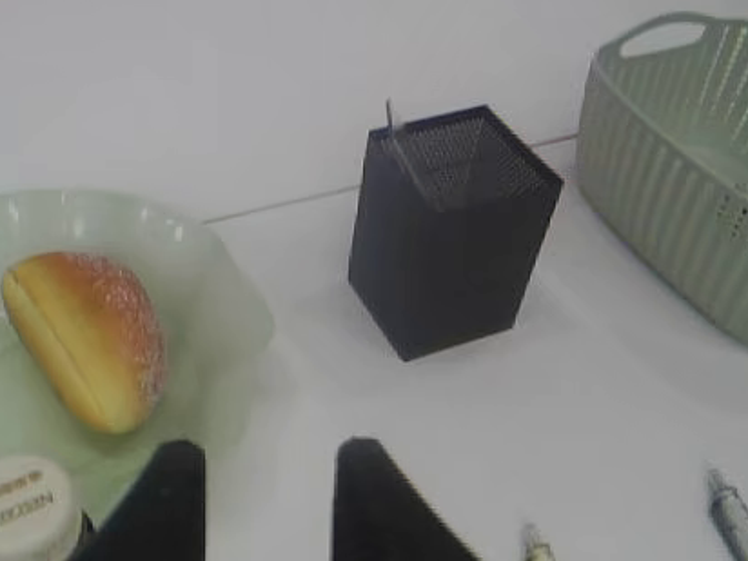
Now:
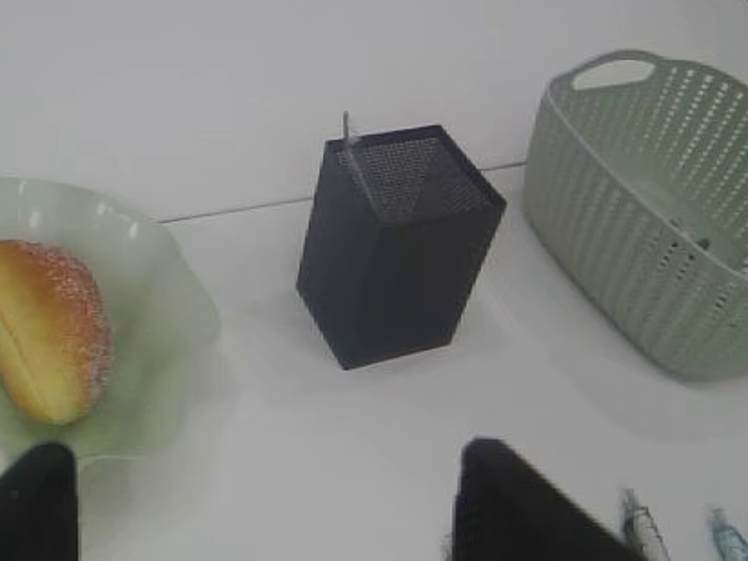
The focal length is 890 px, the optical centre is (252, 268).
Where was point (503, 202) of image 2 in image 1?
[559, 181]
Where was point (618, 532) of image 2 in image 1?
[703, 516]
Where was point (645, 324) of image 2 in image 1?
[717, 295]
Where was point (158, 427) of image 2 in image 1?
[219, 433]
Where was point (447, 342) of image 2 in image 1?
[509, 326]
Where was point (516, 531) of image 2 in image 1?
on the gripper
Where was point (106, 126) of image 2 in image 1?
[143, 129]
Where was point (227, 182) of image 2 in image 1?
[270, 178]
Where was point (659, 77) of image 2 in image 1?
[712, 38]
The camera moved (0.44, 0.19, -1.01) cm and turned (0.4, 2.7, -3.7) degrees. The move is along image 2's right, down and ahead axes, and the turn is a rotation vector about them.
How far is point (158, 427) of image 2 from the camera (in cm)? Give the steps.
Same point in image 1: (219, 433)
Lens distortion: small
Without the rotation = (219, 433) rotated by (-0.4, -2.7, 3.7) degrees = (166, 436)
Disparity in y = 436 - 427 = 9 px, too small to triangulate
Estimated depth ≈ 41.1 cm
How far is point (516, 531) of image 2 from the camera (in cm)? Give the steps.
Same point in image 1: it moves with the camera, so can't triangulate
Estimated depth ≈ 9.6 cm
